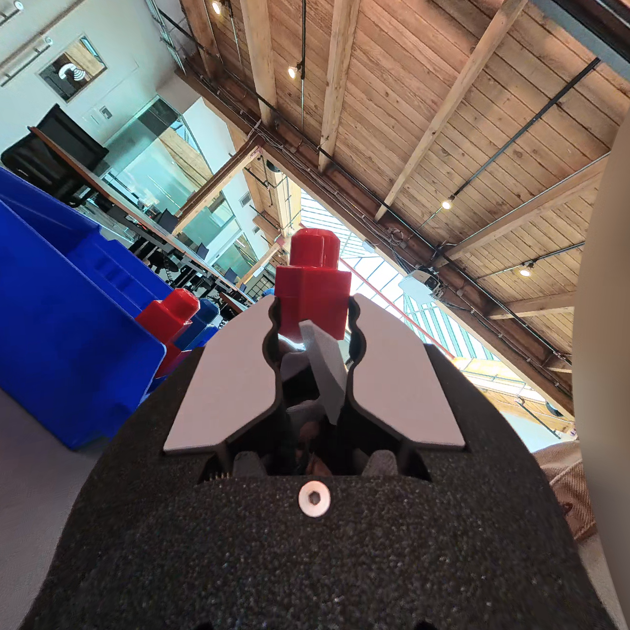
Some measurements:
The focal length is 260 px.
Query: Checking: how far is the spot at pixel (x=179, y=94) from my camera right now?
Result: roughly 4.63 metres
Query: Kindly provide the distance between the spot at pixel (x=507, y=78) and the spot at pixel (x=607, y=116).
Result: roughly 0.74 metres
Query: So how far away from us is the spot at pixel (x=168, y=149) in this picture?
Result: roughly 4.94 metres
Query: How much is the distance from the spot at pixel (x=179, y=94) to the spot at pixel (x=270, y=446)?
Result: roughly 6.44 metres
